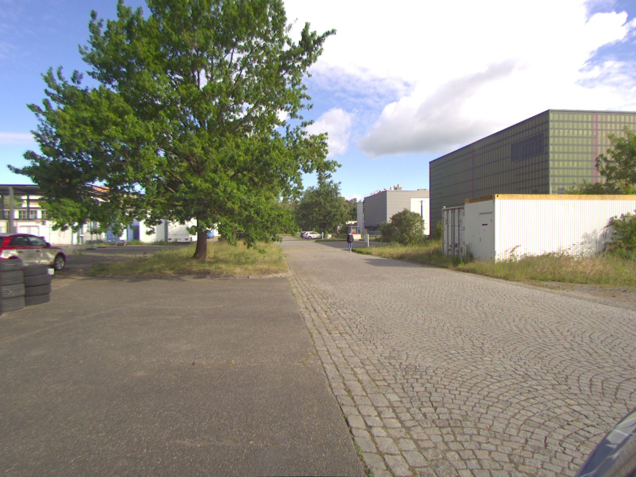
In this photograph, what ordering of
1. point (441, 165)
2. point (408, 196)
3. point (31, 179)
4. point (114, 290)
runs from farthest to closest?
point (408, 196) → point (441, 165) → point (31, 179) → point (114, 290)

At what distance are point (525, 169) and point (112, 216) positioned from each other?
32805mm

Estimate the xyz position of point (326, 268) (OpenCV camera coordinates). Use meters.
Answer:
(0.33, 1.21, 16.39)

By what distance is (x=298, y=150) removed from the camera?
1475 cm

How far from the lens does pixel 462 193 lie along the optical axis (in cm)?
4459

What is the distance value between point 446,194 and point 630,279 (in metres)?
38.8

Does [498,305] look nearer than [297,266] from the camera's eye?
Yes

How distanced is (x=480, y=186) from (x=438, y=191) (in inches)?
401

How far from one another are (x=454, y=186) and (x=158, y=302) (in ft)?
147

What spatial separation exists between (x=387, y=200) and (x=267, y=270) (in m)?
61.2

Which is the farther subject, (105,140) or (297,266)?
(297,266)

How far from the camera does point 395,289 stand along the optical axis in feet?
33.9

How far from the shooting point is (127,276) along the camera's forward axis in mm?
13027

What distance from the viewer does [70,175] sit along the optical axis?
39.4 feet

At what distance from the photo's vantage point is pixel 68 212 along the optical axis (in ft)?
36.8

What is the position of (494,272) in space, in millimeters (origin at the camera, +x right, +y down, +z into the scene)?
(5847, 1098, 13292)

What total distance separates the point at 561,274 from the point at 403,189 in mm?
62505

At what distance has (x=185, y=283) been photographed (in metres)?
11.5

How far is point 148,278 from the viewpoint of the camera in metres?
13.0

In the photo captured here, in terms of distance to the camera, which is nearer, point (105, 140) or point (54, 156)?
point (105, 140)

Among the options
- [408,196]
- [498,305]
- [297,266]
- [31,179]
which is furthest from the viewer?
[408,196]

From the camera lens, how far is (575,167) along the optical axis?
3103cm

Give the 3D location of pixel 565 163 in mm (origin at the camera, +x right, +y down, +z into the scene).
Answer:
(19069, -5569, 30910)
